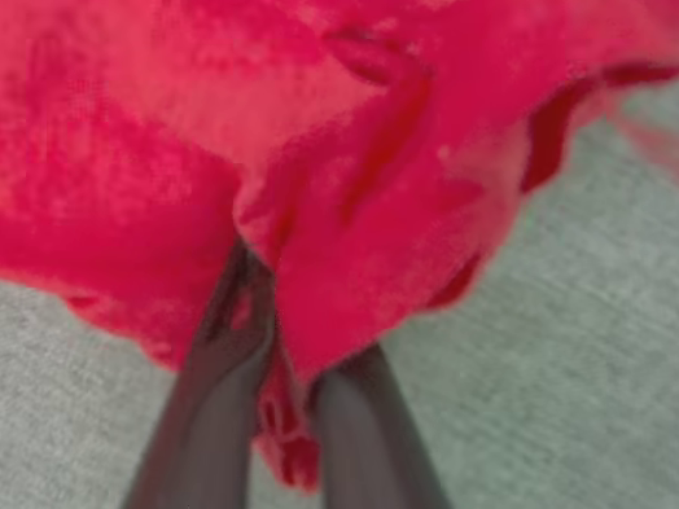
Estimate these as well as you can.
Would the point at (49,472) be farther from the viewpoint than the point at (106,140)?
A. Yes B. No

A. Yes

Estimate the real-world distance between the point at (587,435) and the point at (106,140).
A. 14.1 centimetres B. 8.8 centimetres

B. 8.8 centimetres

distance camera the point at (509,495)
A. 11.1 centimetres B. 17.4 centimetres

A. 11.1 centimetres

Please determine how far apart the point at (185,337) and the point at (509,495) are.
A. 2.3 centimetres B. 3.7 centimetres C. 6.0 centimetres

C. 6.0 centimetres

how about the point at (587,435), is it farther than 4.8 centimetres from the camera
A. No B. Yes

B. Yes

camera to the point at (165,174) distance pls
A. 5.5 centimetres B. 9.1 centimetres C. 24.4 centimetres D. 14.9 centimetres

B. 9.1 centimetres

i need the depth for the point at (627,464)
A. 10.8 centimetres B. 18.1 centimetres C. 50.0 centimetres D. 30.1 centimetres

A. 10.8 centimetres

